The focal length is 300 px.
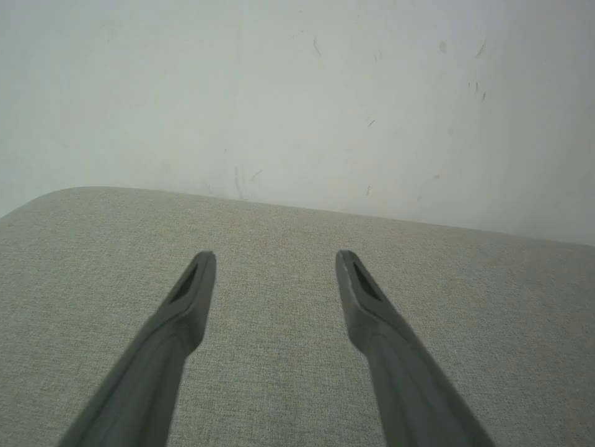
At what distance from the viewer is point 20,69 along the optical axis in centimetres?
54.1

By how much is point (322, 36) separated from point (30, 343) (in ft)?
1.808

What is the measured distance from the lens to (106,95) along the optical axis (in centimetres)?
56.3

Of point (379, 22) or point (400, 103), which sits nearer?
point (379, 22)

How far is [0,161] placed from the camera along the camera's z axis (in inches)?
24.88

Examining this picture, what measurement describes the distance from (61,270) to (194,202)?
0.214 meters

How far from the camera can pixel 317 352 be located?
0.236 metres

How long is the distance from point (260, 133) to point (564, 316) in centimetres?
52.6

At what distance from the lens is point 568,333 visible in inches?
11.57

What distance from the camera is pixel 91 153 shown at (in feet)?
2.036

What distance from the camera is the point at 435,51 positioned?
1.683 ft

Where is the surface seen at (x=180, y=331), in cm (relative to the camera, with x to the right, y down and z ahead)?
(-3.0, 2.7, 7.4)

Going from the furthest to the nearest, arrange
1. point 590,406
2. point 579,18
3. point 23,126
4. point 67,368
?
point 23,126 → point 579,18 → point 590,406 → point 67,368

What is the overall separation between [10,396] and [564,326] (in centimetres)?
47.7

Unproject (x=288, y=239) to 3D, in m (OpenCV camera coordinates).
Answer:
(-0.011, 0.021, 0.383)

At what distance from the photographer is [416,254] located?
389mm

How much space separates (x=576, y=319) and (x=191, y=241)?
0.429 meters

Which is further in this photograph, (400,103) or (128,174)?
(128,174)

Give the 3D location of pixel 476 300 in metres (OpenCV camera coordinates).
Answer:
(0.189, 0.081, 0.320)

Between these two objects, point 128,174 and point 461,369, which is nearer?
point 461,369

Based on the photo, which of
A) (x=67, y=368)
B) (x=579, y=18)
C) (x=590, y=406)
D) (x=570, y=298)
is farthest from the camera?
(x=579, y=18)

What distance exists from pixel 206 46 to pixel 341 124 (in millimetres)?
271

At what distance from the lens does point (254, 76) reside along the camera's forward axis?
54.2 centimetres
